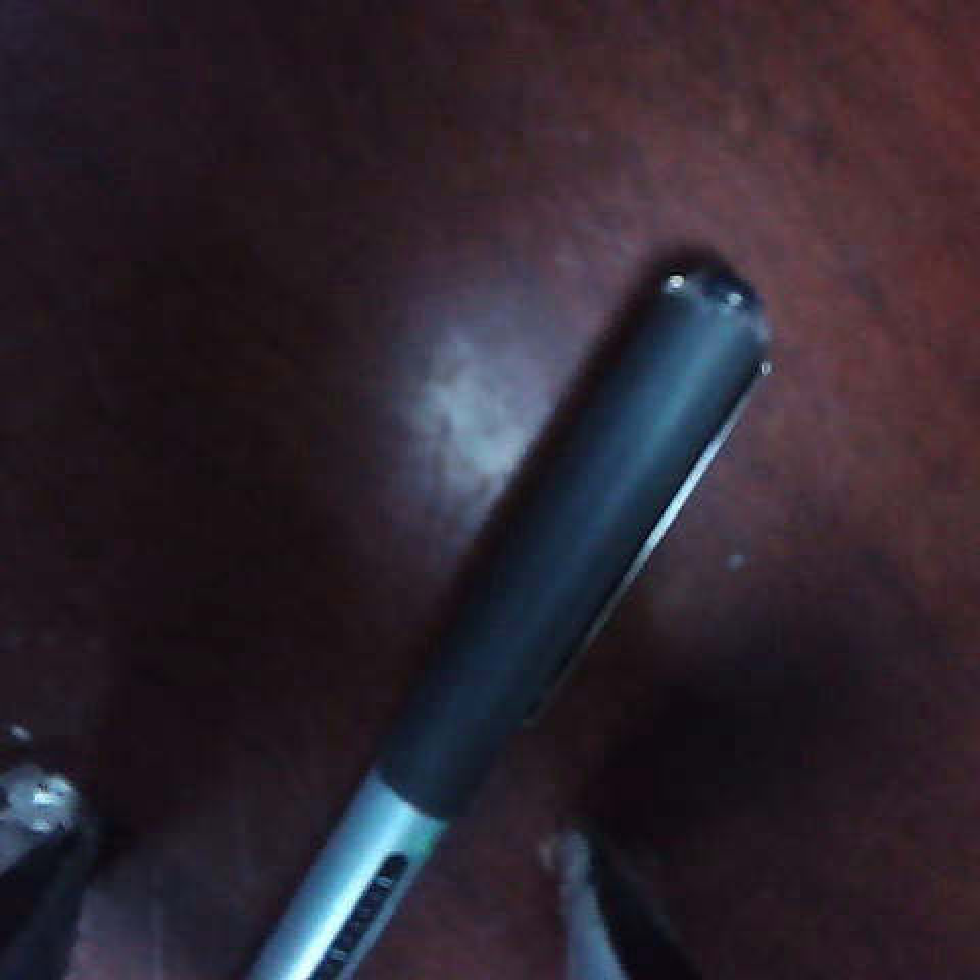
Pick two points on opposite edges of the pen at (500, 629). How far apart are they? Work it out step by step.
Actual size ≈ 1.4 cm
Edges: (460, 604), (567, 672)
Size in pixels = sqrt((567 - 460)^2 + (672 - 604)^2) = 127 px
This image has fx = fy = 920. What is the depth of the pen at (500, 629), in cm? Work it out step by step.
Distance from the camera = focal length * actual size / size in pixels = 920 * 1.4 / 127 = 10.1 cm
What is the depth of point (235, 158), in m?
0.088
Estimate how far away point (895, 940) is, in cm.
11.3
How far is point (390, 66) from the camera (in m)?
0.087
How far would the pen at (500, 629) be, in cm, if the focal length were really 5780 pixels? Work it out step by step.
Distance from the camera = focal length * actual size / size in pixels = 5780 * 1.4 / 127 = 63.7 cm
